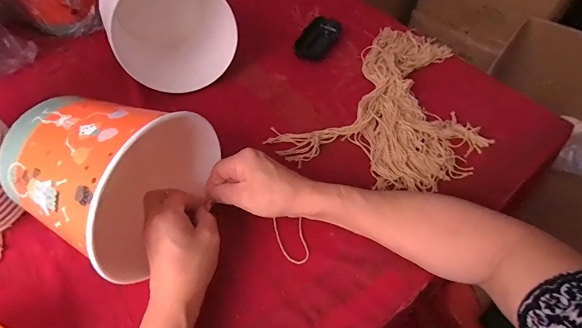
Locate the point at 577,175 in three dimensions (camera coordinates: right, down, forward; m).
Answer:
(0.516, 0.022, 0.571)

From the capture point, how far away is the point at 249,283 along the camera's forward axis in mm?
349

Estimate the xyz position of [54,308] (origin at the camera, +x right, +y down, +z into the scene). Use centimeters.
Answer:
(-24.3, 14.8, 33.9)

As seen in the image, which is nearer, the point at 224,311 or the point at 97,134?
the point at 97,134

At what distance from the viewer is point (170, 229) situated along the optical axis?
30.0 cm

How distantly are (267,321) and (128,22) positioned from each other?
0.499m

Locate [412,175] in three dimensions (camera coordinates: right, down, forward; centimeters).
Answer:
(15.8, 1.5, 41.8)

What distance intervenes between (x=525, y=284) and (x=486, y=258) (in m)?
0.036

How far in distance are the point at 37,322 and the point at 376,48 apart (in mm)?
590

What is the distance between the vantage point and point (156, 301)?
287 millimetres

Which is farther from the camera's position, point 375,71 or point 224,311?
point 375,71

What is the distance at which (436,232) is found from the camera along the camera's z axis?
0.323 meters

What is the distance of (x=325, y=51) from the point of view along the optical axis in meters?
0.601

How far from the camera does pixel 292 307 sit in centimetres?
33.5

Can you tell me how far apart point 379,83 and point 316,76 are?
0.113m

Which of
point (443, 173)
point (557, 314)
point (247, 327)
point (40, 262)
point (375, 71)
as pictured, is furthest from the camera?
point (375, 71)

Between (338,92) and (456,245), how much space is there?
1.023 ft

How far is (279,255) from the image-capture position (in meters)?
0.365

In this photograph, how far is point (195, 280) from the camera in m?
0.294

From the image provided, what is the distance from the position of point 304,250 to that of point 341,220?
0.060 meters

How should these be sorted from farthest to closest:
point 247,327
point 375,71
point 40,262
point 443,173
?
point 375,71
point 443,173
point 40,262
point 247,327

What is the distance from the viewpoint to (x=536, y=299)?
25.7 centimetres

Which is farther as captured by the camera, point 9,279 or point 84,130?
point 9,279
